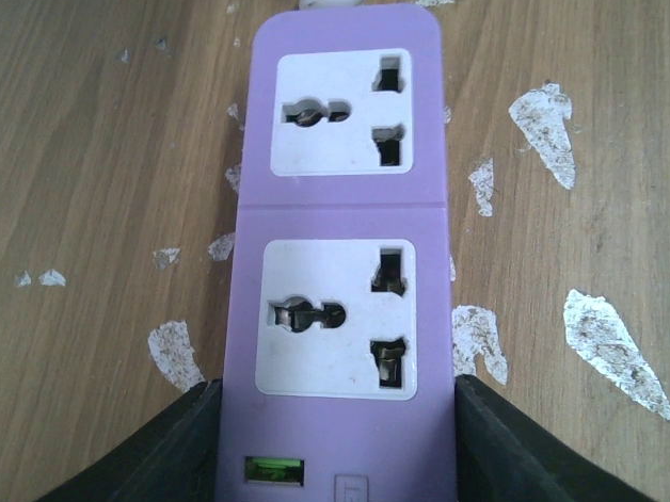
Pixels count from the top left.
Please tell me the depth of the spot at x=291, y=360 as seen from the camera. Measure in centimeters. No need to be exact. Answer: 9
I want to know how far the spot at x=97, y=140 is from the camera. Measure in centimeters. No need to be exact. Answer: 15
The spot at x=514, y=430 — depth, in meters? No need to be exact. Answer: 0.07
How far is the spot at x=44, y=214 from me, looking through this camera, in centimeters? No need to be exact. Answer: 14
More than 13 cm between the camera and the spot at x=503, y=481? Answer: no
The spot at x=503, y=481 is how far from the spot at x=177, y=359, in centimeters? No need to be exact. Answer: 9
